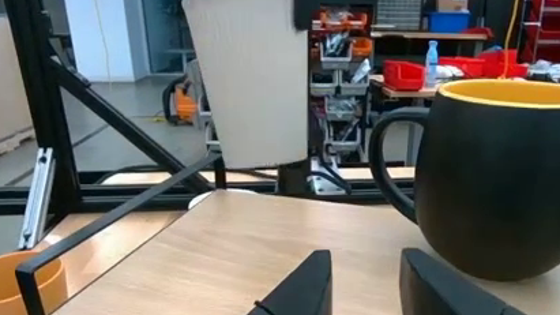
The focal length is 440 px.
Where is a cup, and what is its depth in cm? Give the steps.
Position in the image: (247, 74)
Opposite edges: (203, 84), (306, 63)
Apparent span = √((306 - 203)² + (84 - 63)²) = 105 px
Physical span ≈ 6.6 cm
Distance from the camera = focal length × physical span / apparent span = 440 × 6.6 / 105 = 27.7 cm
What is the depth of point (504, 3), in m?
4.48
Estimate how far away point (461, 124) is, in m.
0.23
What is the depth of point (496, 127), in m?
0.21
